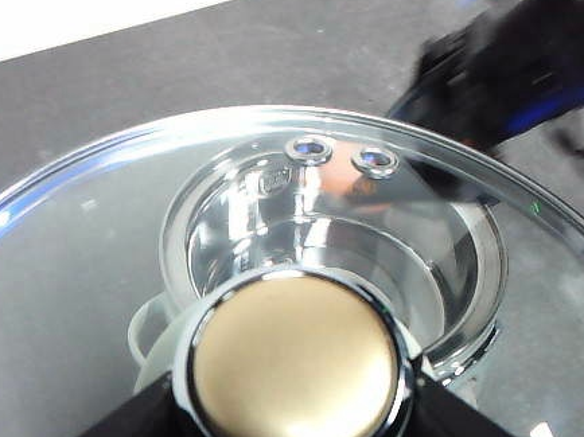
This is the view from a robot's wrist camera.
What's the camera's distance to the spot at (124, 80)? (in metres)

0.767 metres

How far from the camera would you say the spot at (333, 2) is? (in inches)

35.3 inches

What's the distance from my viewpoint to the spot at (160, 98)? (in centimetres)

74.4 centimetres

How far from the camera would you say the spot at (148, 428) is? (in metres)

0.098 metres

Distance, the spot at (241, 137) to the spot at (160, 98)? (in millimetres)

568 millimetres

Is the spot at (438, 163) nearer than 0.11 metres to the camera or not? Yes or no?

no

